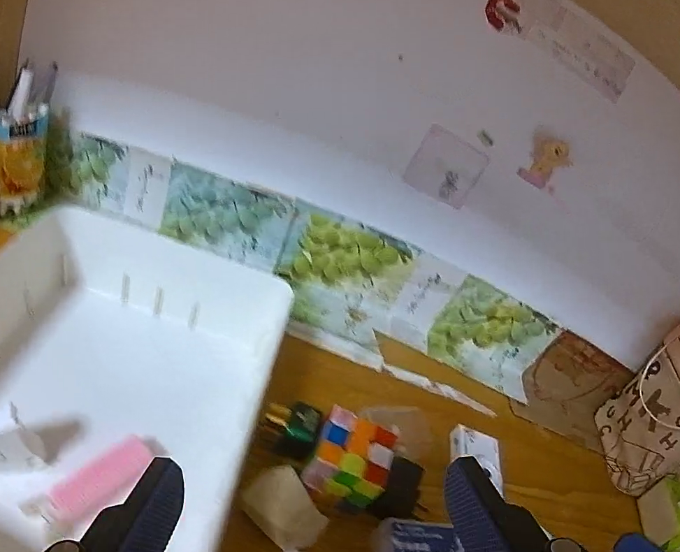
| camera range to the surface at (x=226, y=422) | 0.321 m |
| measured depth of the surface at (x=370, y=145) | 0.428 m |
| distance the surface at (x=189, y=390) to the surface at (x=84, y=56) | 0.406 m |
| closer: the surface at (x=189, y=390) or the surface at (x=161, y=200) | The surface at (x=189, y=390) |
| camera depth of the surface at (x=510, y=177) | 0.422 m |
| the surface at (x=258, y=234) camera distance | 0.492 m |
